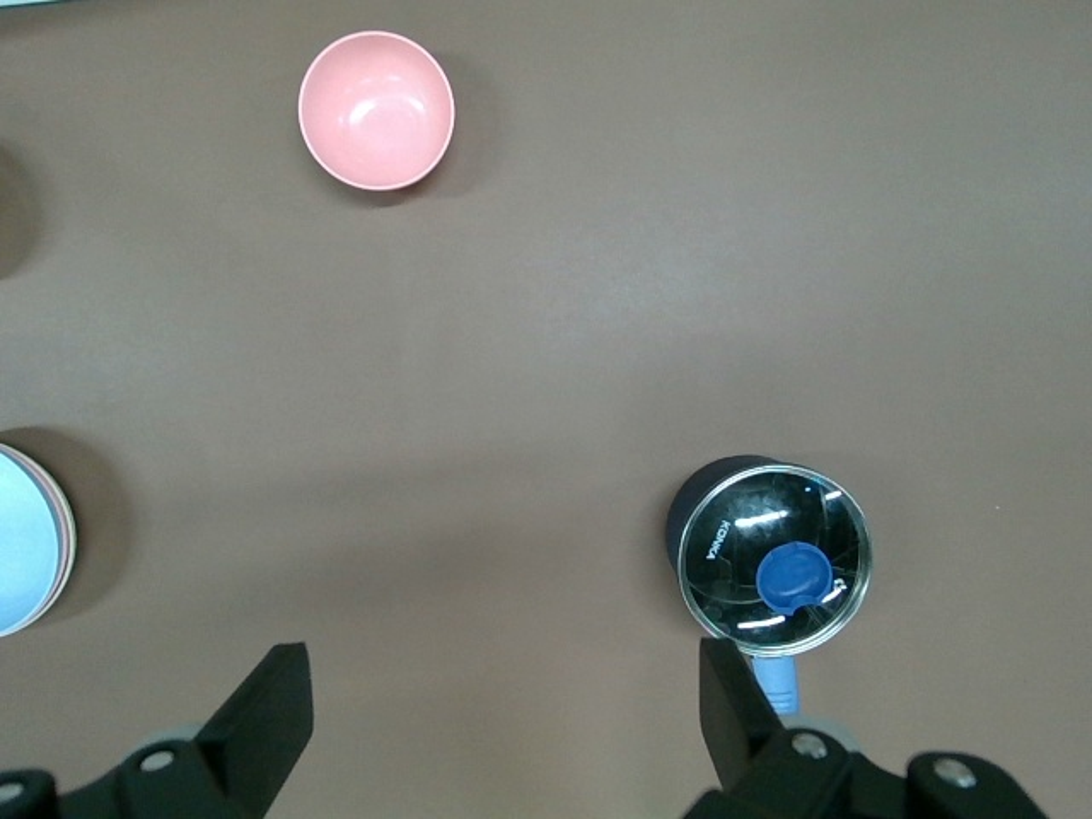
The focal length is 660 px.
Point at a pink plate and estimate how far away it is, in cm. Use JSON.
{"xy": [377, 103], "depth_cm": 61.4}
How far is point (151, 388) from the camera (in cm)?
64.5
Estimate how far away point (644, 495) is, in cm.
65.8
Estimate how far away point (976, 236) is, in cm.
63.9
